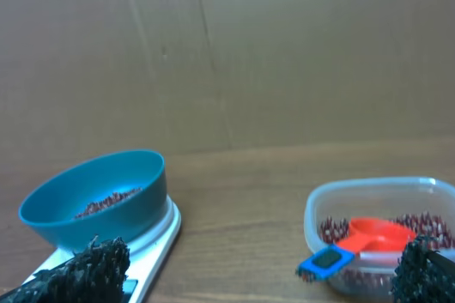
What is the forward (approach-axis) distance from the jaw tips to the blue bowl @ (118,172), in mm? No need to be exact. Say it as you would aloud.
Three hundred four millimetres
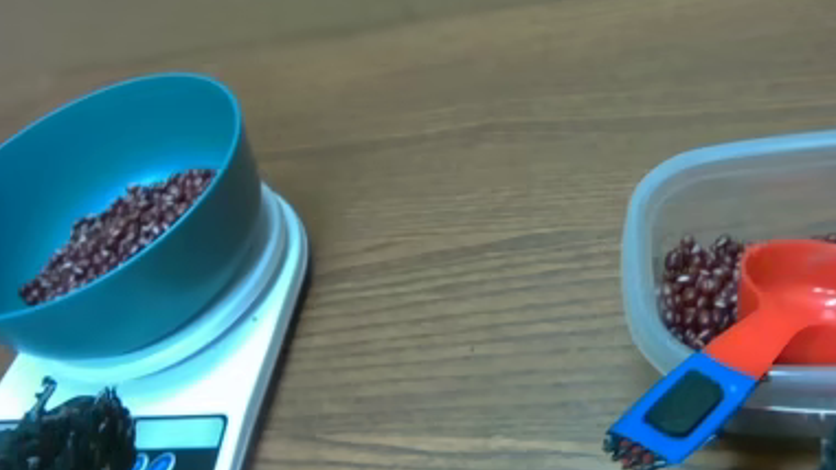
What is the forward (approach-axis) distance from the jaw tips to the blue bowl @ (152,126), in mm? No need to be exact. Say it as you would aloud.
Three hundred twenty millimetres
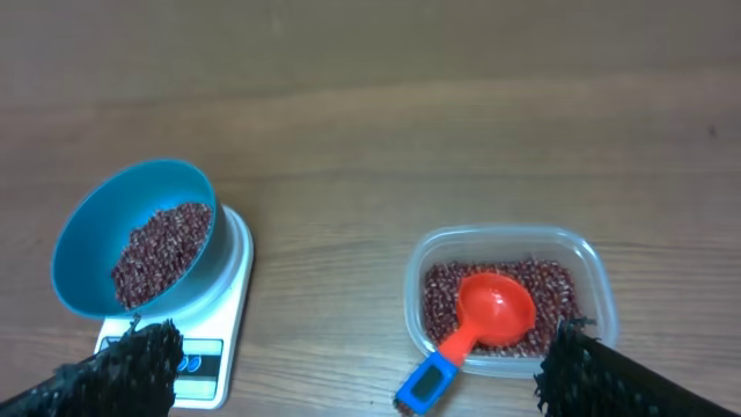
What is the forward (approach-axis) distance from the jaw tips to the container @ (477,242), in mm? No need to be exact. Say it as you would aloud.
Two hundred twenty-five millimetres
